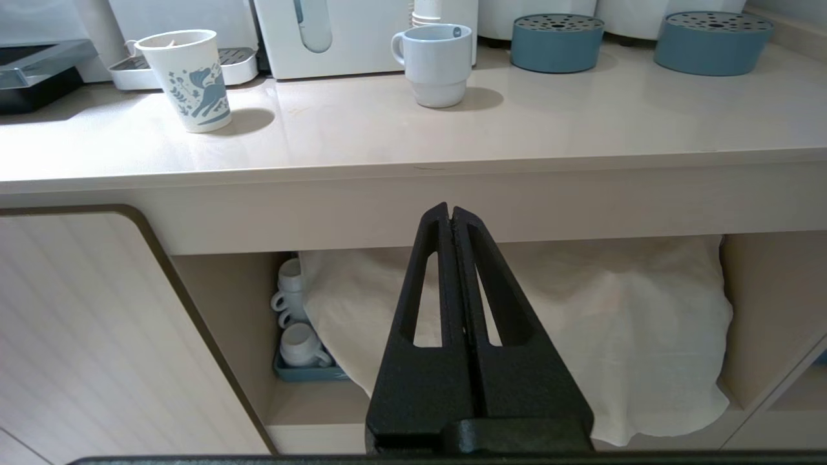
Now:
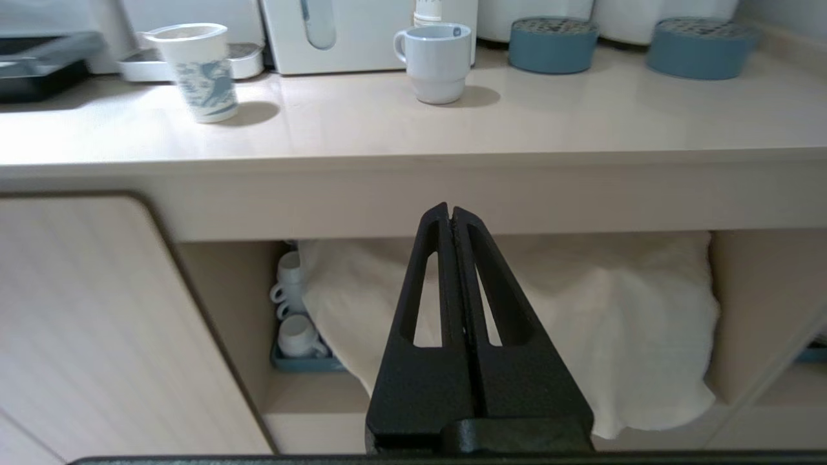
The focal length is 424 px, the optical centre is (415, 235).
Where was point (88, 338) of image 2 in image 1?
[85, 353]
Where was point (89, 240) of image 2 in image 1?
[81, 256]
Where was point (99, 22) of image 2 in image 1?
[88, 29]
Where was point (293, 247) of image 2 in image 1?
[294, 254]
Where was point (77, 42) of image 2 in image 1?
[67, 50]
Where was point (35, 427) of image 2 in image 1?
[35, 441]
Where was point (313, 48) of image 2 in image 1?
[309, 51]
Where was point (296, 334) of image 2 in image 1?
[299, 343]
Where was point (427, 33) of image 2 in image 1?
[426, 34]
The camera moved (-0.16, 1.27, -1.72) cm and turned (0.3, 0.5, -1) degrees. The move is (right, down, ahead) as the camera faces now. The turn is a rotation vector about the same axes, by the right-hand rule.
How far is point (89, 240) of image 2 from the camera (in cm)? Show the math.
In image 1: (81, 256)
Lens distortion: small
Without the rotation = (81, 256) rotated by (-0.3, -0.5, 1) degrees = (75, 252)
Parallax in x = 75 - 89 = -14 px
Pixels from centre = 75 - 415 = -340 px
Depth = (focal length * move right - pixels from centre * move ahead) / parallax = (424 * (-0.16) - (-340) * (-1.72)) / (-14) = (-67.84 - 584.8) / (-14) = -652.64 / (-14) = 46.6 cm
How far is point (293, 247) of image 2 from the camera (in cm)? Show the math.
In image 1: (294, 254)
Lens distortion: small
Without the rotation = (294, 254) rotated by (-0.3, -0.5, 1) degrees = (290, 254)
Parallax in y = 254 - 247 = 7 px, too small to triangulate
Depth by eye ~ 83.9 cm
